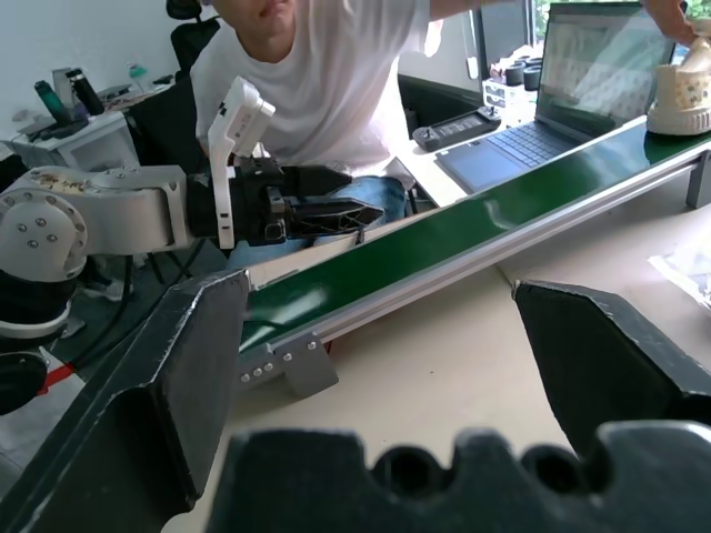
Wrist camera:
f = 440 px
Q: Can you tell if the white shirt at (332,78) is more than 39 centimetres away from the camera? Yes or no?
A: yes
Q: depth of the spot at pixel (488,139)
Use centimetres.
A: 101 centimetres
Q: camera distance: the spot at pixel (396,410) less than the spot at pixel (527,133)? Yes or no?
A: yes
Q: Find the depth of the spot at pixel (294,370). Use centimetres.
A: 37 centimetres
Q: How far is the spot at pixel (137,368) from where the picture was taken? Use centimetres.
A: 6 centimetres
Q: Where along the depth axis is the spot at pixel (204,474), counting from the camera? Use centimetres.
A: 7 centimetres
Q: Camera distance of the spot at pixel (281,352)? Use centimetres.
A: 36 centimetres
